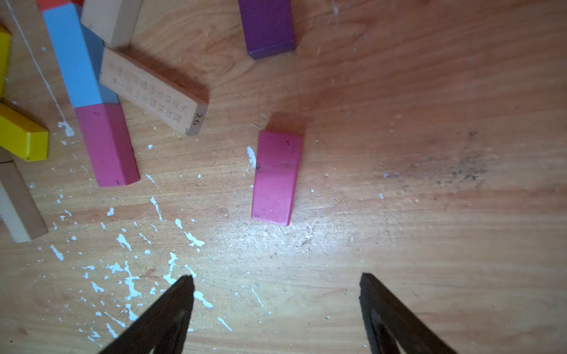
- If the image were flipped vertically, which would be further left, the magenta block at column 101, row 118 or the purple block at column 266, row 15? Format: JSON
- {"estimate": "the magenta block"}
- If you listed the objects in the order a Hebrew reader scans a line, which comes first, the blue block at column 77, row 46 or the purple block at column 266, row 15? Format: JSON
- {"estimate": "the purple block"}
